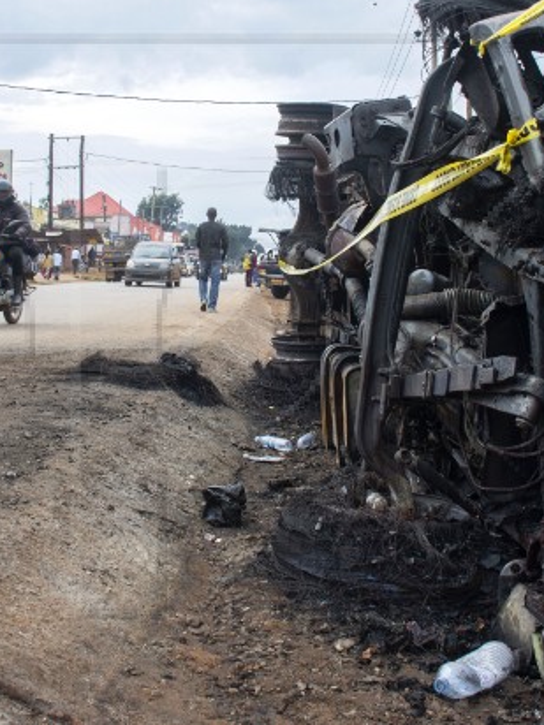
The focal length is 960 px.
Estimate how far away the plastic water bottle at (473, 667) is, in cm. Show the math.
Endpoints: (435, 692), (514, 653)
Physical size ≈ 27.3 cm
Apparent size = √((514 - 435)² + (692 - 653)²) = 88 px
Distance = focal length · physical size / apparent size = 960 · 27.3 / 88 = 297.8 cm
